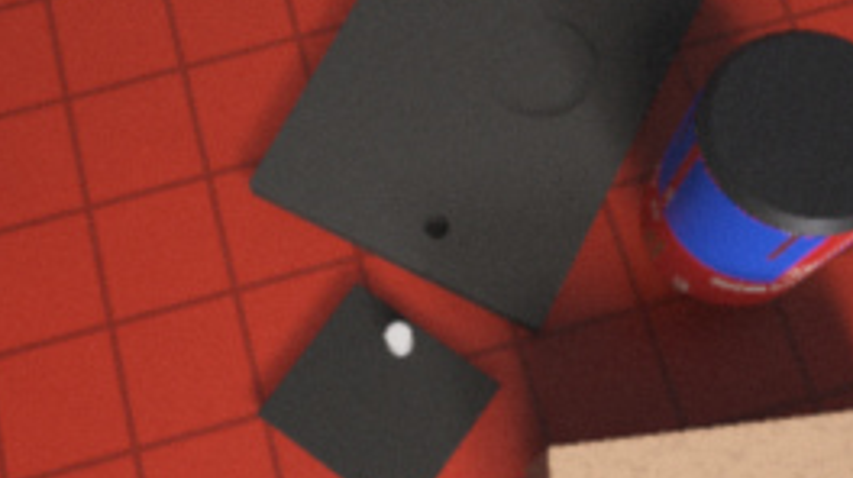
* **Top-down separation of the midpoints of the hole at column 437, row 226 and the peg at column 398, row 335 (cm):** 5.1
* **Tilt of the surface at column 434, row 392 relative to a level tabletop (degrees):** 0
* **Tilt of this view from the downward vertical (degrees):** 17
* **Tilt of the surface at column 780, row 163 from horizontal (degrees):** 0
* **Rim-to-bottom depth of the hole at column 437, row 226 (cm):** 1.0
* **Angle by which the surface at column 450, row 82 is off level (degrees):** 0
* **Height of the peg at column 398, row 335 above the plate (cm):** 1.6
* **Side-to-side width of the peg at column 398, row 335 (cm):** 1.0
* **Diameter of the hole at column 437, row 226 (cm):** 1.1
